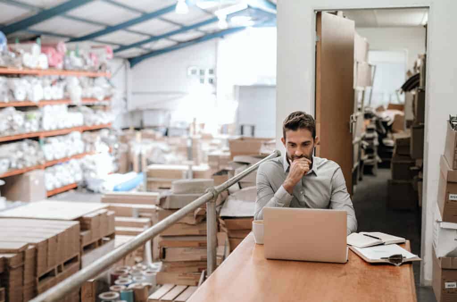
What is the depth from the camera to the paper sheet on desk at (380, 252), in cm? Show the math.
Edge pixels: (350, 247), (419, 259)
Real size parallel to the image plane ≈ 29.6 cm
Apparent size = √((419 - 350)² + (259 - 247)²) = 70 px
Focal length ≈ 530 px
Distance = focal length × real size / apparent size = 530 × 29.6 / 70 = 224.1 cm
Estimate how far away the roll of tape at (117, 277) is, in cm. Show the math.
Edge pixels: (110, 274), (128, 274)
Real size parallel to the image plane ≈ 17.8 cm
Apparent size = 128 - 110 = 18 px
Distance = focal length × real size / apparent size = 530 × 17.8 / 18 = 524.1 cm
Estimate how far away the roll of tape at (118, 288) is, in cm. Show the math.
Edge pixels: (109, 287), (127, 288)
Real size parallel to the image plane ≈ 16.2 cm
Apparent size = √((127 - 109)² + (288 - 287)²) = 18 px
Distance = focal length × real size / apparent size = 530 × 16.2 / 18 = 477.0 cm
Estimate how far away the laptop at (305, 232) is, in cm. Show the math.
Edge pixels: (263, 233), (347, 236)
Real size parallel to the image plane ≈ 33.0 cm
Apparent size = √((347 - 263)² + (236 - 233)²) = 84 px
Distance = focal length × real size / apparent size = 530 × 33.0 / 84 = 208.2 cm
